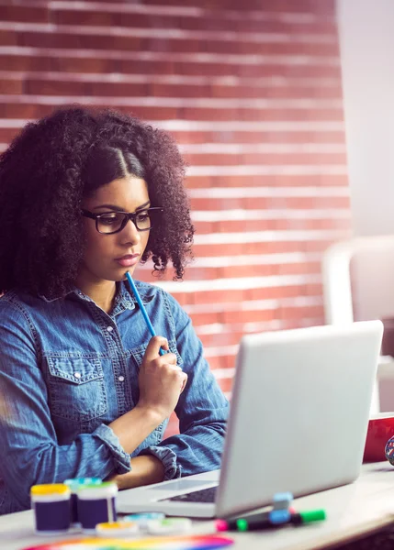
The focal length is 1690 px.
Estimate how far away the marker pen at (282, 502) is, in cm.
177.5
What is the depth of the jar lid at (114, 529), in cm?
174.0
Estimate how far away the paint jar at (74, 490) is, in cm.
179.6
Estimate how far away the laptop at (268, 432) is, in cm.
183.0
